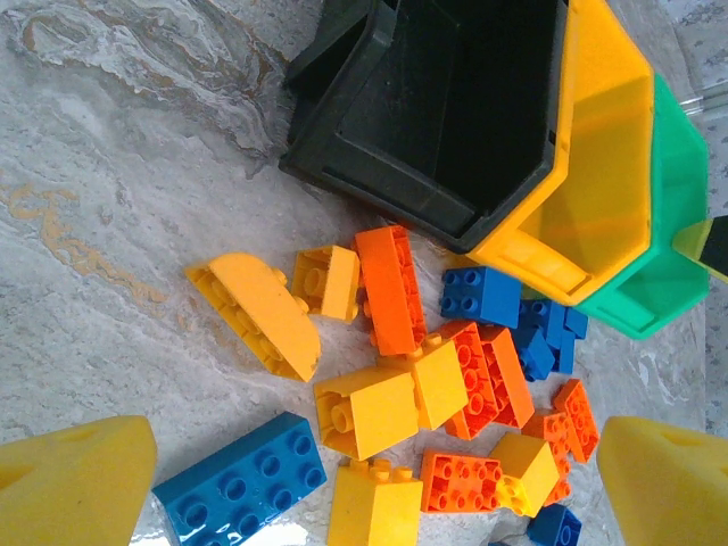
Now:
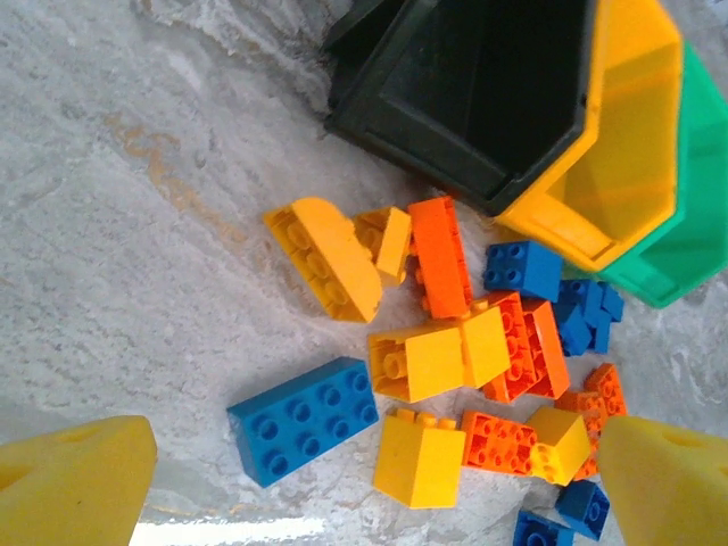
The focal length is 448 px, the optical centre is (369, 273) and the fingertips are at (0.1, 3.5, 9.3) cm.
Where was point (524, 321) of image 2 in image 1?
[483, 351]
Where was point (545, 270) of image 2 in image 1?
[503, 295]
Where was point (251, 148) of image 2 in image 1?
[168, 196]
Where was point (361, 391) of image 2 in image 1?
[303, 455]
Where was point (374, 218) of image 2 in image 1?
[318, 255]
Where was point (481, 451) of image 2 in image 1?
[442, 494]
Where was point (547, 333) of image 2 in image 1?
[508, 362]
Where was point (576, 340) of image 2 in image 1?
[539, 364]
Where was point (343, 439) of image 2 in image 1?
[286, 507]
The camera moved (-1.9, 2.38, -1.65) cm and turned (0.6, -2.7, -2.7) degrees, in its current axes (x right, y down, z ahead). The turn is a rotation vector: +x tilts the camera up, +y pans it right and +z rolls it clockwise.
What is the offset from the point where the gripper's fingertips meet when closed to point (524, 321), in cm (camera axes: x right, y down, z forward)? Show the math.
Match in image 1: (483, 351)
Lens distortion: small
With the camera's turn undone = (483, 351) rotated by (-0.6, 2.7, 2.7) degrees = (502, 363)
Parallax in y = 363 − 321 = 42 px
Pixels from centre = 363 − 273 = 90 px
Depth = (focal length × move down − pixels from centre × move ahead) / parallax = (448 × 2.38 − 90 × (-1.65)) / 42 = (1066.24 − (-148.5)) / 42 = 1214.74 / 42 = 28.9 cm
Right of the camera = (x − centre x) × depth / focal length = (524 − 369) × 28.9 / 448 = 10.0 cm
Down from the camera = (y − centre y) × depth / focal length = (321 − 273) × 28.9 / 448 = 3.1 cm
Offset = (right, down, depth) − fingertips = (10.0, 3.1, 28.9) − (0.1, 3.5, 9.3) = (9.9, -0.4, 19.6) cm
Is that point where the fingertips would close? no
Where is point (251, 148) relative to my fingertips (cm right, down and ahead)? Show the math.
Match in image 1: (168, 196)
Lens distortion: small
With the camera's turn undone = (168, 196) rotated by (-0.6, 2.7, 2.7) degrees = (197, 194)
Parallax in x = 197 − 251 = -54 px
Pixels from centre = 197 − 369 = -172 px
Depth = (focal length × move right − pixels from centre × move ahead) / parallax = (448 × (-1.9) − (-172) × (-1.65)) / (-54) = (-851.2 − 283.8) / (-54) = -1135 / (-54) = 21.0 cm
Right of the camera = (x − centre x) × depth / focal length = (251 − 369) × 21.0 / 448 = -5.5 cm
Down from the camera = (y − centre y) × depth / focal length = (148 − 273) × 21.0 / 448 = -5.9 cm
Offset = (right, down, depth) − fingertips = (-5.5, -5.9, 21.0) − (0.1, 3.5, 9.3) = (-5.6, -9.4, 11.7) cm
Is that point where the fingertips would close? no
